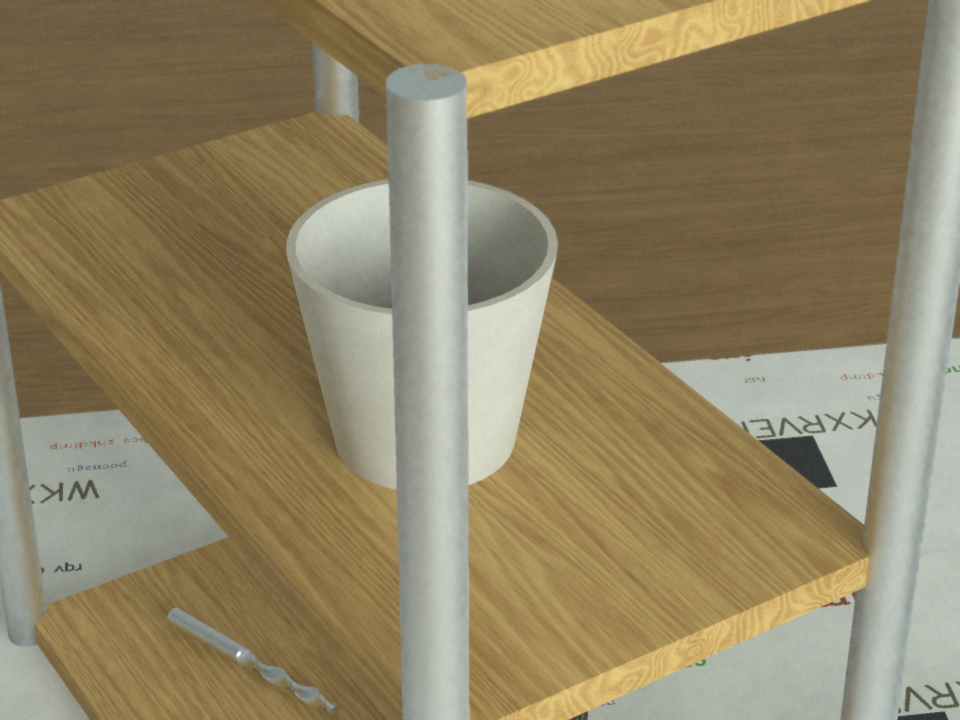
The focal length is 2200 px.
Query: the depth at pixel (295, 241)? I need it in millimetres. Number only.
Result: 700
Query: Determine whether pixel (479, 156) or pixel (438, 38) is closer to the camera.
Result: pixel (438, 38)
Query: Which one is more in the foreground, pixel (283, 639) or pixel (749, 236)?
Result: pixel (283, 639)
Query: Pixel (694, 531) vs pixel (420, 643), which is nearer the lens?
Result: pixel (420, 643)
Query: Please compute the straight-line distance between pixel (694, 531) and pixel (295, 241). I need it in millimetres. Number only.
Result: 157
